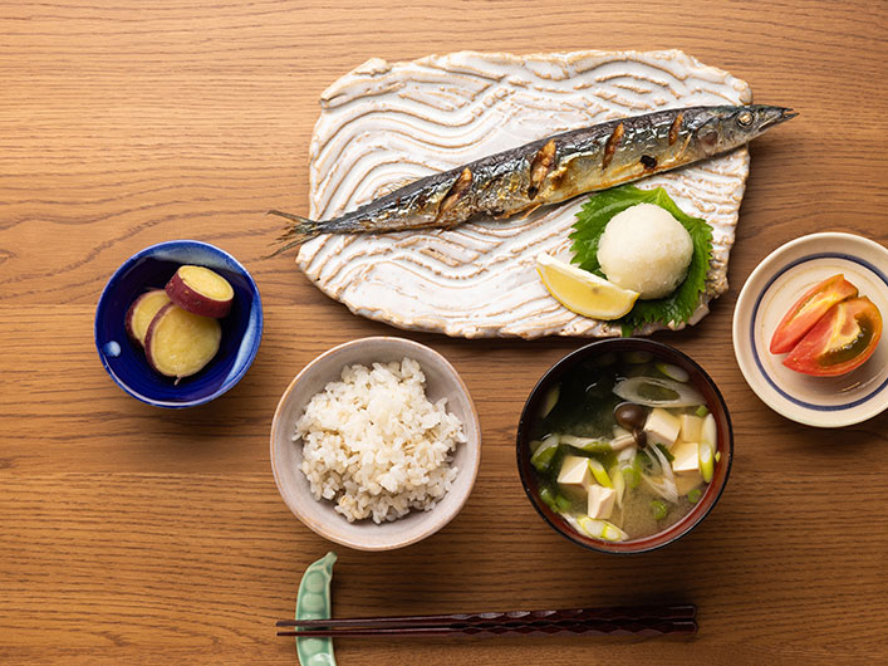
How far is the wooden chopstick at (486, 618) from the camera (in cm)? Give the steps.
Edge pixels: (287, 626), (696, 613)
Actual span ≈ 22.4 cm
Span in pixels = √((696 - 287)² + (626 - 613)²) = 409 px
Focal length ≈ 1370 px
Distance from the camera = focal length × actual span / span in pixels = 1370 × 22.4 / 409 = 75.0 cm
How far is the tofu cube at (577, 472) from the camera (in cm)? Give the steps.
Edge pixels: (556, 480), (593, 480)
Actual span ≈ 2.0 cm
Span in pixels = 593 - 556 = 37 px
Distance from the camera = focal length × actual span / span in pixels = 1370 × 2.0 / 37 = 74.1 cm
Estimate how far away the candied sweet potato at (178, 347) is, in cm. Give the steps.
Edge pixels: (147, 329), (216, 356)
Actual span ≈ 4.0 cm
Span in pixels = √((216 - 147)² + (356 - 329)²) = 74 px
Distance from the camera = focal length × actual span / span in pixels = 1370 × 4.0 / 74 = 74.1 cm
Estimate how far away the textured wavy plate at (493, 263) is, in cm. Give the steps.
Edge pixels: (310, 194), (744, 194)
Actual span ≈ 24.5 cm
Span in pixels = 744 - 310 = 434 px
Distance from the camera = focal length × actual span / span in pixels = 1370 × 24.5 / 434 = 77.3 cm
